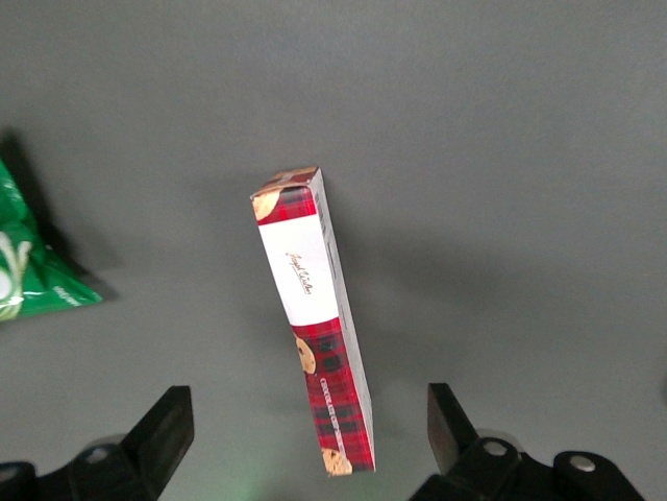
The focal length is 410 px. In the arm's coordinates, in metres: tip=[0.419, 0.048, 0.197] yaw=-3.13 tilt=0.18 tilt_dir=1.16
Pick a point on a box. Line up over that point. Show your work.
Box: at (313, 313)
Going straight down, the gripper lands at: (329, 281)
Offset right in the image: about -0.011 m
Offset up in the image: about -0.024 m
Image right, in the arm's axes = (cos(yaw), sin(yaw)) = (cos(-3.13), sin(-3.13)) = (-1.000, -0.012)
Image up, in the arm's axes = (-sin(yaw), cos(yaw)) = (0.012, -1.000)
Move = offset right * image right + offset up * image up = -0.011 * (-1.000, -0.012) + (-0.024) * (0.012, -1.000) = (0.011, 0.024) m
New position = tip + move = (0.419, 0.048) + (0.011, 0.024) = (0.430, 0.072) m
Length of the move = sqrt(0.011^2 + 0.024^2) = 0.026 m
Lined up before moving (within 0.02 m)? 0.026 >= 0.02, so no
